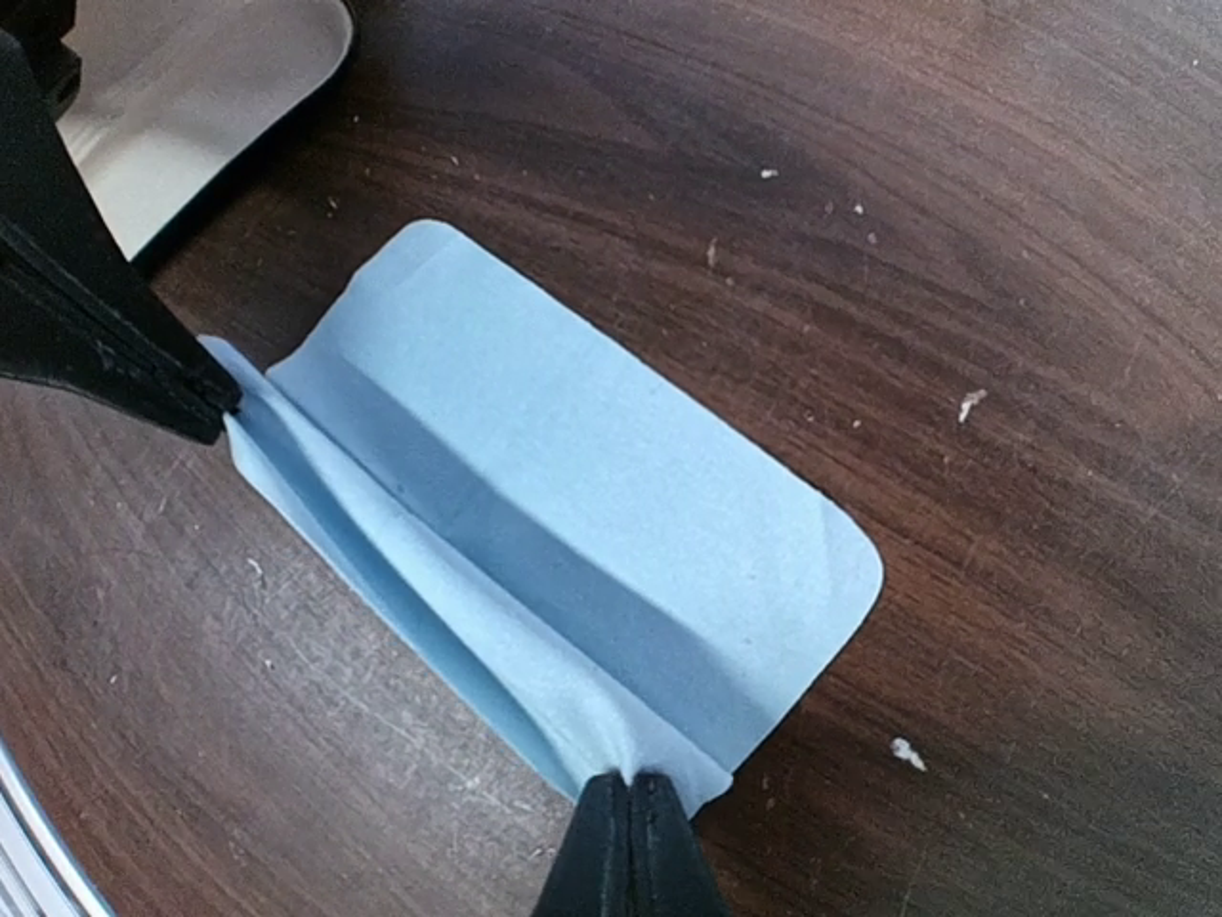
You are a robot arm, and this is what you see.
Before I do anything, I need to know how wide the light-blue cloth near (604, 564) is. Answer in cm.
7.3 cm
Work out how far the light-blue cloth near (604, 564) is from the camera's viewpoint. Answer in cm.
12.2 cm
